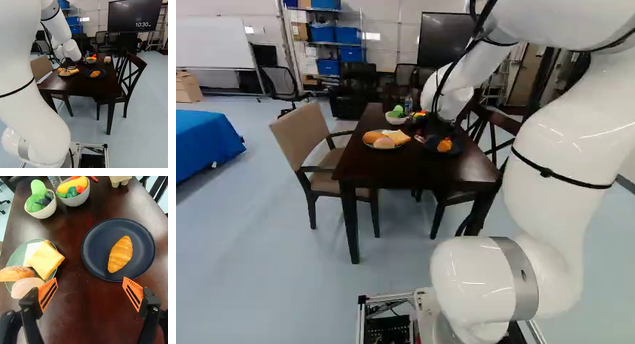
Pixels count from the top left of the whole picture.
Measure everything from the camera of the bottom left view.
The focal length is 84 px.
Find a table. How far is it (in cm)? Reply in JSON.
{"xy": [79, 316], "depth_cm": 26.9}
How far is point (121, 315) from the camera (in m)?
0.249
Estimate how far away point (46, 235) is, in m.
0.416
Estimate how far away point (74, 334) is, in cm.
25.5
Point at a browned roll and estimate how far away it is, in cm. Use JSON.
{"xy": [16, 273], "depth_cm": 30.1}
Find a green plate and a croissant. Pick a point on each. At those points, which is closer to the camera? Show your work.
Green plate: at (11, 258), depth ≈ 38.2 cm
Croissant: at (120, 254), depth ≈ 26.2 cm
Comparison: 26.2 < 38.2
Closer: croissant
